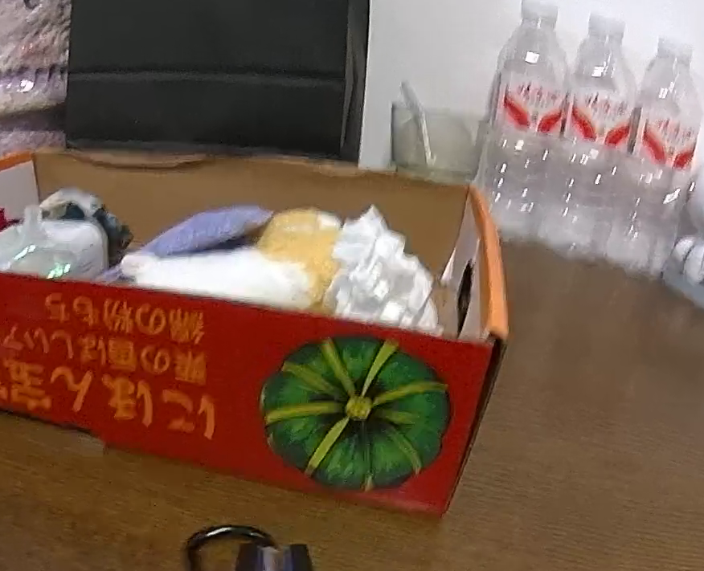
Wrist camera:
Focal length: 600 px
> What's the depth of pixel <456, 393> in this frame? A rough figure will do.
That's 18 centimetres.
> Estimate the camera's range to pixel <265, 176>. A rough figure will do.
Roughly 40 centimetres.
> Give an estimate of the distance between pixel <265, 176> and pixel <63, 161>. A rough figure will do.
16 centimetres
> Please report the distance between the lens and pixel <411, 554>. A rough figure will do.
18 centimetres, roughly.
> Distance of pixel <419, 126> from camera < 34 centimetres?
No
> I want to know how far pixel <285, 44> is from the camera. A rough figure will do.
Close to 45 centimetres.
